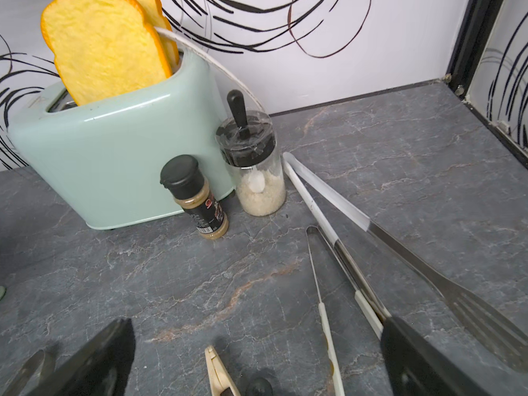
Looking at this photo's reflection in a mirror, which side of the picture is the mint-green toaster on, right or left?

right

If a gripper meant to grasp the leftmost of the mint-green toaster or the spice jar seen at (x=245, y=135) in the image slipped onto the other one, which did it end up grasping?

the spice jar

